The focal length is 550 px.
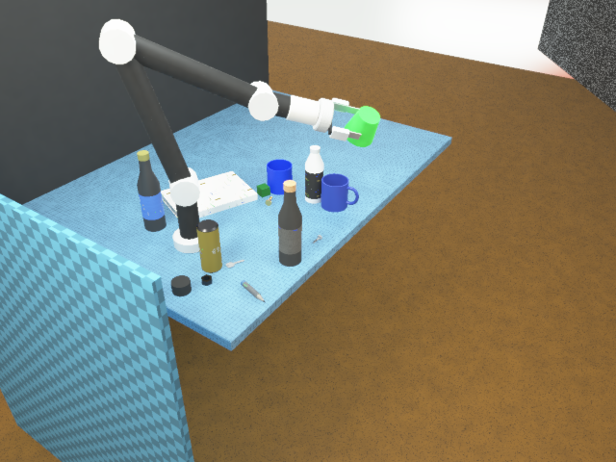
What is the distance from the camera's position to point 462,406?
202.2 cm

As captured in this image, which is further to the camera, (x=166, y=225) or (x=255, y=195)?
(x=255, y=195)

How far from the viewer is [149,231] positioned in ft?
5.041

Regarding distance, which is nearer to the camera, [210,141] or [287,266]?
[287,266]

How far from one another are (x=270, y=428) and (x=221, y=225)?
81.3 cm

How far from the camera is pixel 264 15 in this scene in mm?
2288

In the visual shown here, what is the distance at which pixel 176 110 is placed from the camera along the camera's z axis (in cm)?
204.6

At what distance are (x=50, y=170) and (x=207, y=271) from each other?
2.238ft

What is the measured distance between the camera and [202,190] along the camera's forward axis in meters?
1.687

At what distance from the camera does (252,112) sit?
1.321 meters

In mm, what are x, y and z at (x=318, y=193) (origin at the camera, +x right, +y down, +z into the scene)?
(31, -112, 1655)

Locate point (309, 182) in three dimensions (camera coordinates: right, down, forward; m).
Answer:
(0.004, -0.145, 1.634)

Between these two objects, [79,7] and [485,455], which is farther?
[485,455]

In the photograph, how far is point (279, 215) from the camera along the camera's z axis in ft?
4.424

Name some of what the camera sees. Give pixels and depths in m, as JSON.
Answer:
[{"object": "cap", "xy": [181, 286], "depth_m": 1.302}, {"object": "can", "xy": [209, 245], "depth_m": 1.335}, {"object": "bottle", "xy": [290, 227], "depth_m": 1.345}]

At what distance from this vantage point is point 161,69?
120.1 centimetres

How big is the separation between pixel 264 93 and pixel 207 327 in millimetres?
563

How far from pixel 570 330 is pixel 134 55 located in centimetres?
207.8
